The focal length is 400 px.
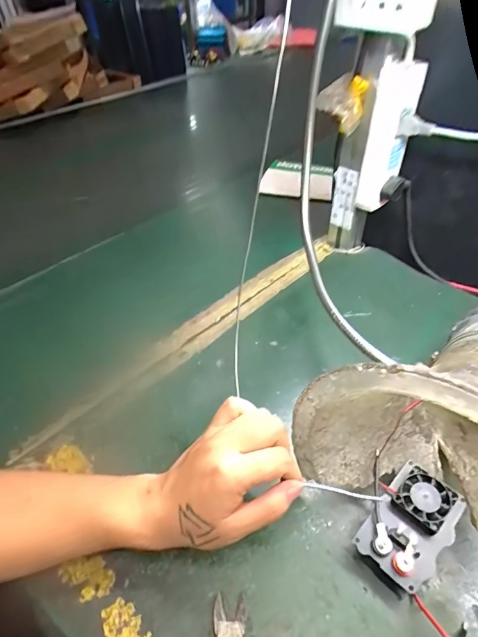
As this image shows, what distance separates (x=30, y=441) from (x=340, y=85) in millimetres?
542

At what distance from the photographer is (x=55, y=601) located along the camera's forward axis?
315 millimetres

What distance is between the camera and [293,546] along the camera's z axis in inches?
13.43

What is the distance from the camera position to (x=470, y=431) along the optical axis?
15.31 inches

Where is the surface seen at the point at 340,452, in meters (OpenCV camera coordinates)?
(0.090, 0.119, 0.353)

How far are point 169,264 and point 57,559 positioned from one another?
0.462 meters

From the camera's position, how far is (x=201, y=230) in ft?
2.541

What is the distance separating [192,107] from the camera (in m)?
1.586

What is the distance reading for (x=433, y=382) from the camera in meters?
0.227

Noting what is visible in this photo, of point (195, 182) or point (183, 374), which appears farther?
point (195, 182)

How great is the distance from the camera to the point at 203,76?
65.87 inches

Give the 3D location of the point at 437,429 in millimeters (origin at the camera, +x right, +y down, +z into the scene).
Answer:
(190, 106, 383)

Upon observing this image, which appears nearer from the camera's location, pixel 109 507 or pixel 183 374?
pixel 109 507

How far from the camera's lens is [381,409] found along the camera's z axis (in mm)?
351

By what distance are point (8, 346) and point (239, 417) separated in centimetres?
50.6

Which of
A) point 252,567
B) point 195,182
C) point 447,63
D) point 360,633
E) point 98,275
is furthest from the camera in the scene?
point 195,182

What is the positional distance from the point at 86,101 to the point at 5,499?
142.7 cm

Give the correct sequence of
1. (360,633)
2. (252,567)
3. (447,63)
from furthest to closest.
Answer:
(447,63), (252,567), (360,633)

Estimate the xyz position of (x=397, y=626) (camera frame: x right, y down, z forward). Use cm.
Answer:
(11.8, 23.0, 29.9)

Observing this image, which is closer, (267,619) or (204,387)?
(267,619)

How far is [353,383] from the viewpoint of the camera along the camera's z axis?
27.3 cm

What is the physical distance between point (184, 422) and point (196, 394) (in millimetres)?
39

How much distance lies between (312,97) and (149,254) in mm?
347
